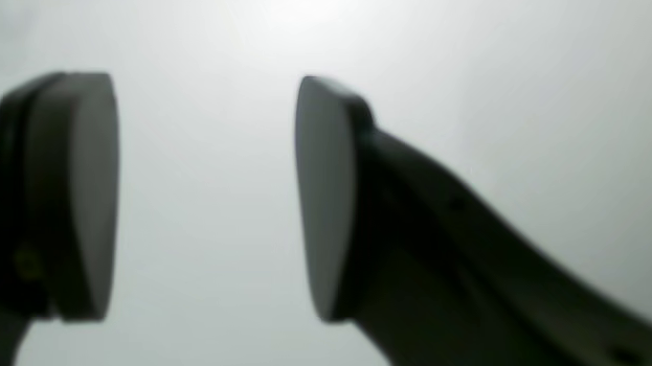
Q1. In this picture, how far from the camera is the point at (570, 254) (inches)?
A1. 15.9 inches.

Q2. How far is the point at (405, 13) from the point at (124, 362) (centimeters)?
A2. 24.0 centimeters.

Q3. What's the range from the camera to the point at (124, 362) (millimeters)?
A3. 247 millimeters.

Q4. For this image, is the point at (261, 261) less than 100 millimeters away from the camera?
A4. No.

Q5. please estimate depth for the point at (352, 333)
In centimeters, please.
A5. 30.9 centimeters.

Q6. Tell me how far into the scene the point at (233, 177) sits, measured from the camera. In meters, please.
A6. 0.275 meters.

